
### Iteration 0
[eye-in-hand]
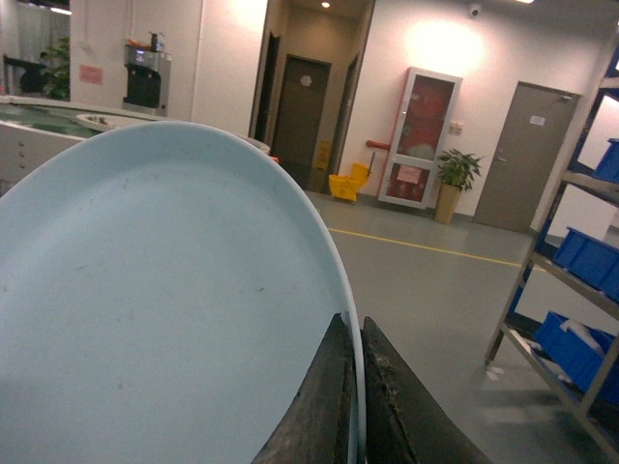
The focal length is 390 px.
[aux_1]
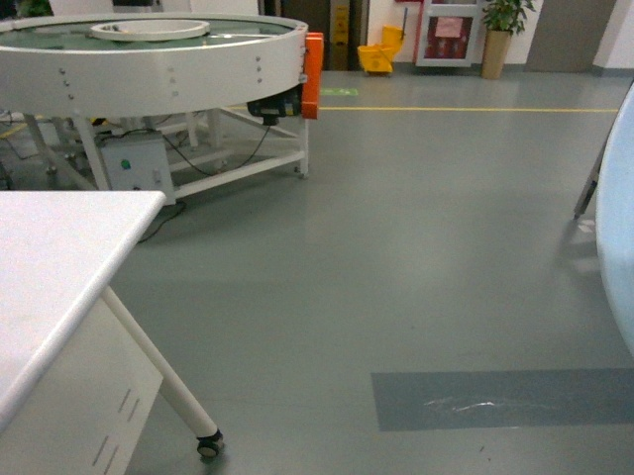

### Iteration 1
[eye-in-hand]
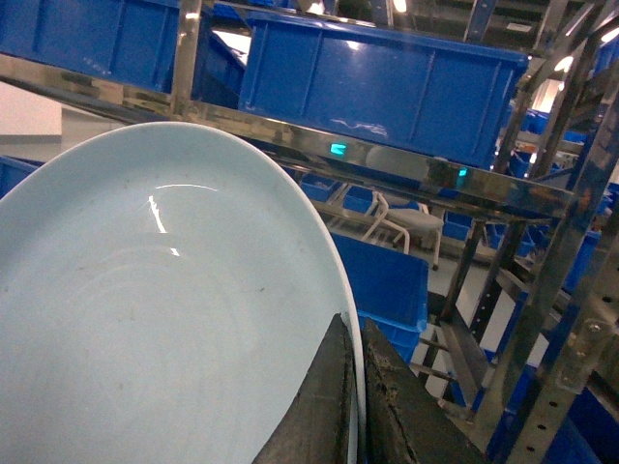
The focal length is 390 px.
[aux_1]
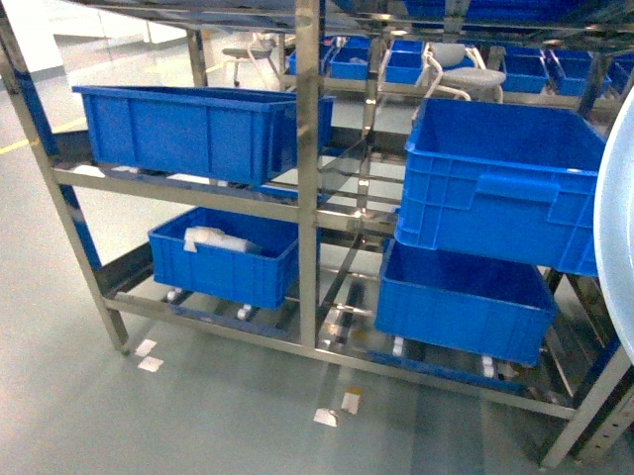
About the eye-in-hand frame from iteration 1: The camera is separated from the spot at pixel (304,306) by 11cm.
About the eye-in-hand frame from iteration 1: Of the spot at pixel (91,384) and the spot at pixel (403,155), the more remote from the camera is the spot at pixel (403,155).
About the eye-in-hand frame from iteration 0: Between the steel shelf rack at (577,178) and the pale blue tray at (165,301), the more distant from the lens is the steel shelf rack.
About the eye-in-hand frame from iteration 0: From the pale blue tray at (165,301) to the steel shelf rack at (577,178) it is 204cm.
